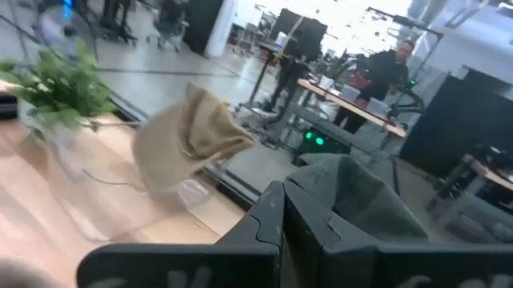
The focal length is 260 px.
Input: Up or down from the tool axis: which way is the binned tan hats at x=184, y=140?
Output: You'd move down.
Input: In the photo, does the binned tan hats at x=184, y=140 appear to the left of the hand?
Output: yes
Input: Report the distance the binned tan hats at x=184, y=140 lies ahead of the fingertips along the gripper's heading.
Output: That'd be 14.2 inches.
